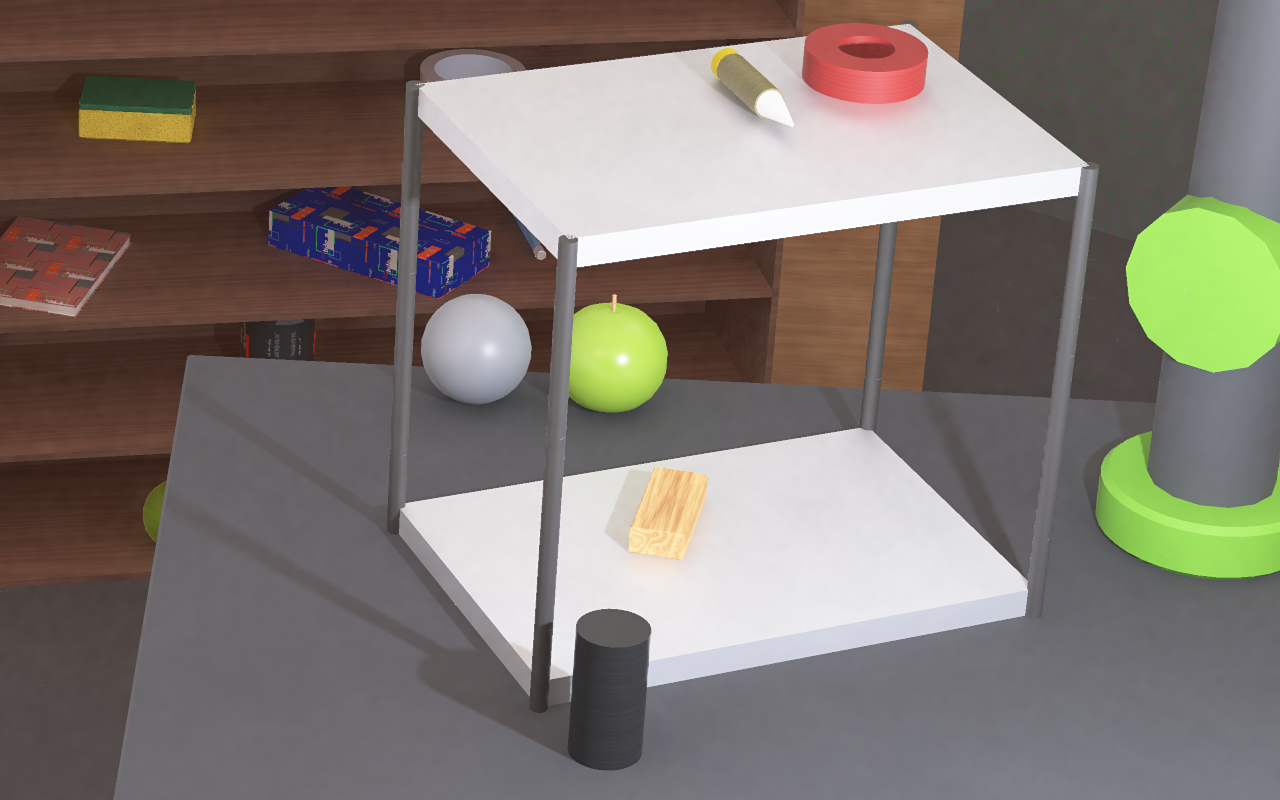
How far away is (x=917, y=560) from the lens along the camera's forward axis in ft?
7.788

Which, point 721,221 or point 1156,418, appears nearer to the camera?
point 721,221

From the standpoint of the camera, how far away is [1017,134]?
226.4 centimetres

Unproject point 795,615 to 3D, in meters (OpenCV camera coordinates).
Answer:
(0.086, 0.119, 2.310)

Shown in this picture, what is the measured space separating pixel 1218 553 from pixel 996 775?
0.261m

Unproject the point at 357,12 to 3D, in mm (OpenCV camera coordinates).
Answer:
(-266, -365, 3948)

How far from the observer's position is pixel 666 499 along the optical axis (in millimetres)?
2383

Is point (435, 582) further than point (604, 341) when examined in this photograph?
No

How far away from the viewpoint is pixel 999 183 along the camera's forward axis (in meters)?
2.212

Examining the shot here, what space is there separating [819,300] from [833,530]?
79.02 inches

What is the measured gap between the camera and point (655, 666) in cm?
226.1

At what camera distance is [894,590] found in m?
2.342

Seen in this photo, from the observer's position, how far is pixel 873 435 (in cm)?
250.5

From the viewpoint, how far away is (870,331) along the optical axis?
2.482 m

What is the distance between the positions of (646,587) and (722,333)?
198.4 centimetres

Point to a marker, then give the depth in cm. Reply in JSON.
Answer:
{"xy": [750, 86], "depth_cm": 226.0}

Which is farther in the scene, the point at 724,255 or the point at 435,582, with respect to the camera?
the point at 724,255

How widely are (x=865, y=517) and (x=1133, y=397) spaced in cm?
220.4
